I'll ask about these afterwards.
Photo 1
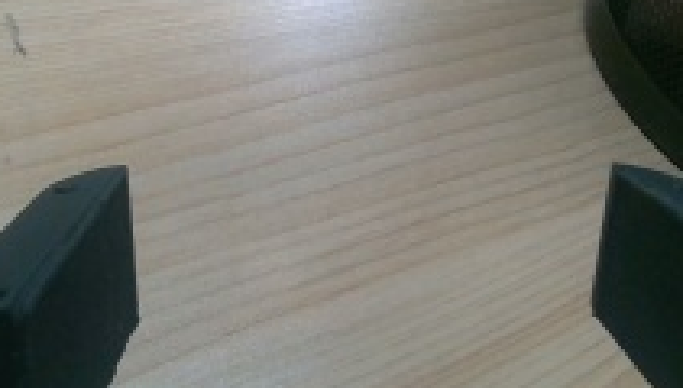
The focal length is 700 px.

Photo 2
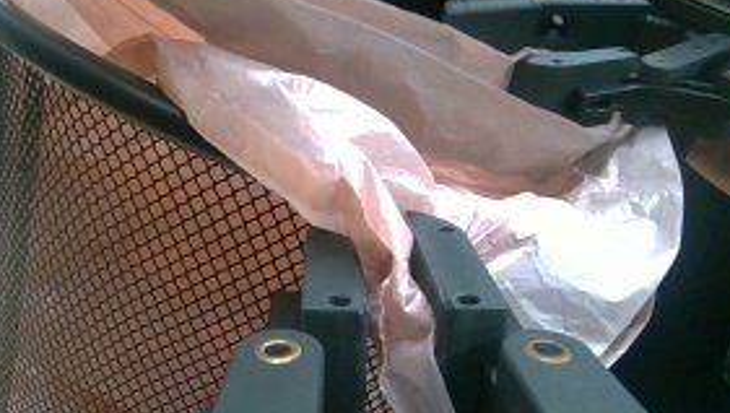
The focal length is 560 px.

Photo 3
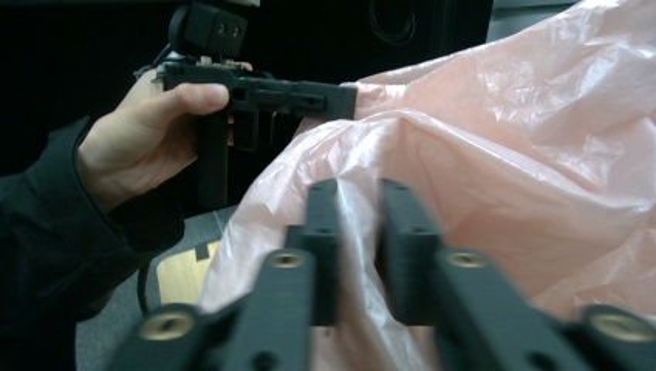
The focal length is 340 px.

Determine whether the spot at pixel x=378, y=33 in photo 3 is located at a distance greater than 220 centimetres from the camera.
No.
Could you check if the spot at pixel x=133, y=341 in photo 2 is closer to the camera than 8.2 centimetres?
No.
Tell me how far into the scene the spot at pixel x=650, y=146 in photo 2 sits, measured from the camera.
The camera sees the spot at pixel x=650, y=146 in photo 2 at a depth of 18.8 centimetres.
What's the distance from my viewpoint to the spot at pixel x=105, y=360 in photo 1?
From the lens, the spot at pixel x=105, y=360 in photo 1 is about 8.8 centimetres away.
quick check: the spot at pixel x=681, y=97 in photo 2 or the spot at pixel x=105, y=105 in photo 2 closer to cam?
For the spot at pixel x=681, y=97 in photo 2 versus the spot at pixel x=105, y=105 in photo 2, closer to the camera is the spot at pixel x=105, y=105 in photo 2.
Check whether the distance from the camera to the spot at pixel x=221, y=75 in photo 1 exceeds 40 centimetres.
No.
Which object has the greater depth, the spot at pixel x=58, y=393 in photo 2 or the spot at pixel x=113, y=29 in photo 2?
Of the spot at pixel x=58, y=393 in photo 2 and the spot at pixel x=113, y=29 in photo 2, the more remote from the camera is the spot at pixel x=58, y=393 in photo 2.
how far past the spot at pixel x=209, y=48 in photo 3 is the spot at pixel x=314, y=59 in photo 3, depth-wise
From the viewpoint, the spot at pixel x=314, y=59 in photo 3 is farther than the spot at pixel x=209, y=48 in photo 3 by approximately 119.8 centimetres.
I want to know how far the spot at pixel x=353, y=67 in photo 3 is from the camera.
The spot at pixel x=353, y=67 in photo 3 lies at roughly 153.6 centimetres from the camera.
